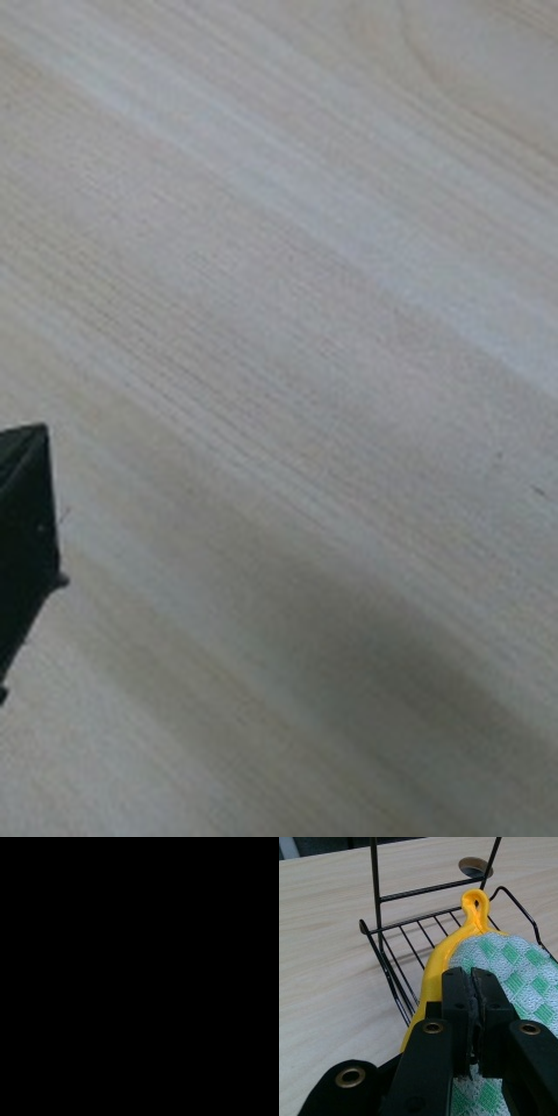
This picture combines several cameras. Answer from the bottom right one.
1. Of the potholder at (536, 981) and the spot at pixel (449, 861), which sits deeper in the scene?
The spot at pixel (449, 861)
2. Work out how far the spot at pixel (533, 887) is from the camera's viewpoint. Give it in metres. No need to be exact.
0.34 m
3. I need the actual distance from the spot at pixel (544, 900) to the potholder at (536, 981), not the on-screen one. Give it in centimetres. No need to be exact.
24 cm
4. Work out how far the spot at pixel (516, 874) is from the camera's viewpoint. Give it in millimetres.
348 mm
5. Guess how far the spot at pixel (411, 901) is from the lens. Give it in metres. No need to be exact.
0.30 m
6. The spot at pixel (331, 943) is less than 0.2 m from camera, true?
Nope
